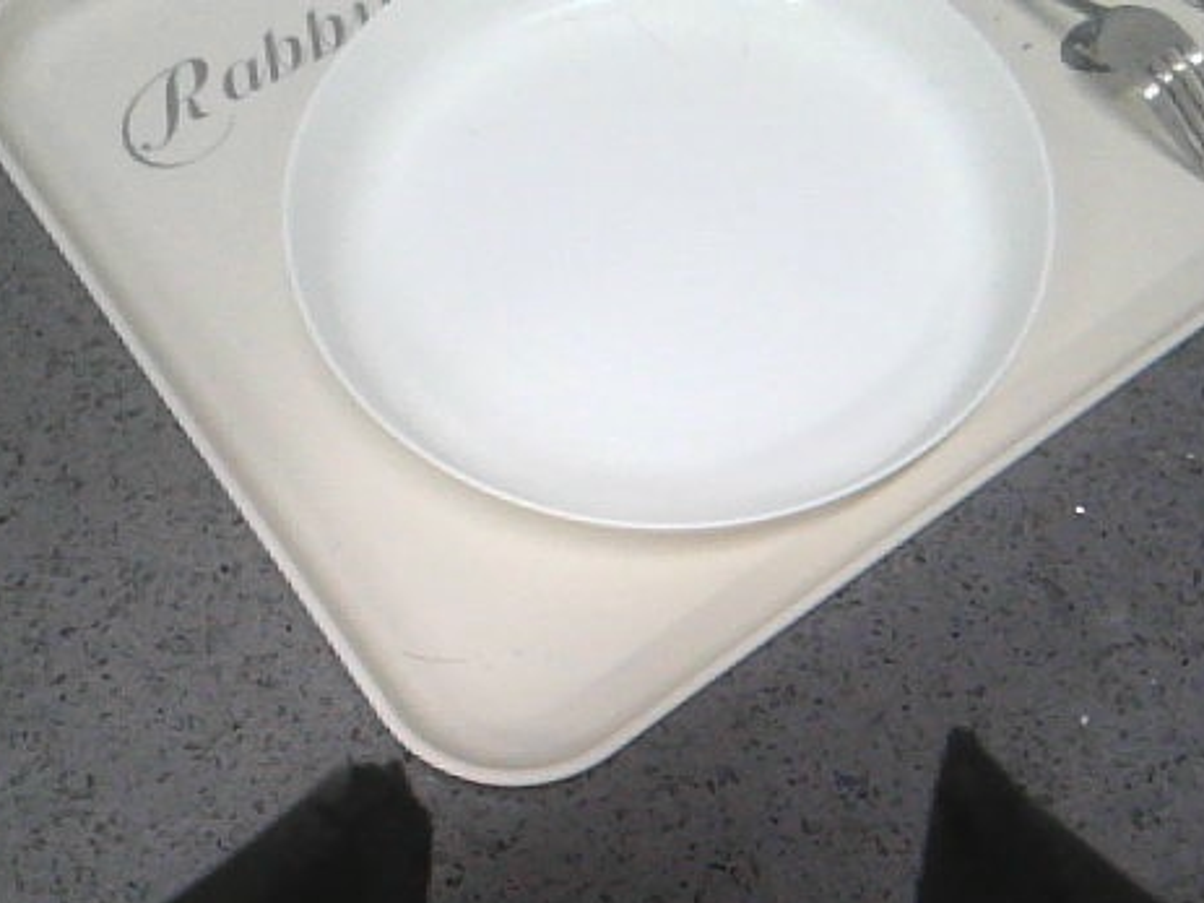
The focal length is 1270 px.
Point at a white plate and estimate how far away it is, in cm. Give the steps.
Position in the image: (654, 261)
Edge pixels: (289, 264), (1046, 264)
Size in the image = 1046 − 289 = 757 px
Actual size ≈ 18.0 cm
Distance = focal length × actual size / size in the image = 1270 × 18.0 / 757 = 30.2 cm
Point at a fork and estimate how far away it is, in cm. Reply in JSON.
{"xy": [1127, 40], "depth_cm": 34.5}
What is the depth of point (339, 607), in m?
0.283
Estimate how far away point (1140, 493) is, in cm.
29.9
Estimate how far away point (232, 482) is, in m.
0.286
